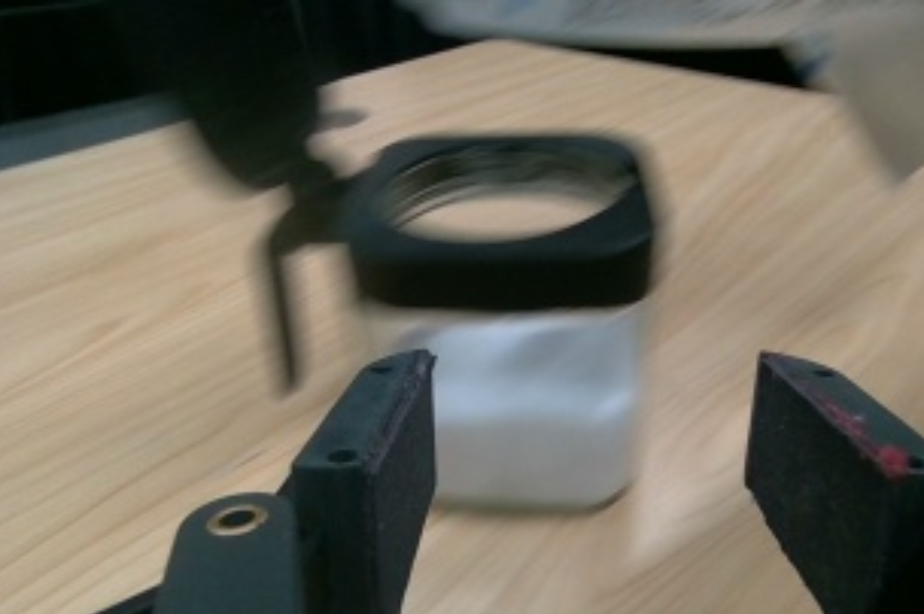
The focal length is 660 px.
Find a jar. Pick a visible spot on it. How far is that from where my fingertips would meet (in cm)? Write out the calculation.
Where the fingertips would meet: at (585, 409), depth: about 11.4 cm
Jar: at (518, 378), depth: about 15.7 cm
Forward = object depth - fingertip depth = 15.7 - 11.4 = 4.3 cm
Right of the fingertips: about -1.2 cm
Down from the fingertips: about -0.4 cm
Total distance = sqrt(forward^2 + right^2 + down^2) = sqrt(4.3^2 + (-1.2)^2 + (-0.4)^2) = 4.5 cm
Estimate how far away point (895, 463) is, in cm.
6.9
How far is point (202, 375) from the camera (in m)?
0.24
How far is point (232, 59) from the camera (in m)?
0.13
